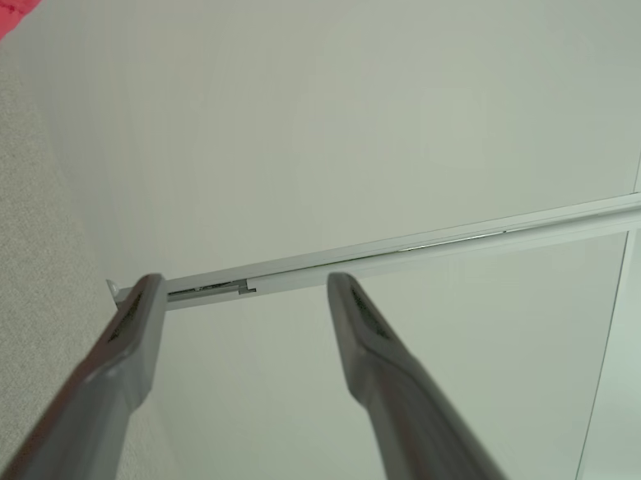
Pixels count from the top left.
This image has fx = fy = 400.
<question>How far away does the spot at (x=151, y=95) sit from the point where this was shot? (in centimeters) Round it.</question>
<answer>61</answer>
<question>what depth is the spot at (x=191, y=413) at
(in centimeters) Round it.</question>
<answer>85</answer>
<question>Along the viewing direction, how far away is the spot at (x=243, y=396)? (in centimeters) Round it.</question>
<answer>86</answer>
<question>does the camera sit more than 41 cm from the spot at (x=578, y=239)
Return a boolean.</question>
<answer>true</answer>
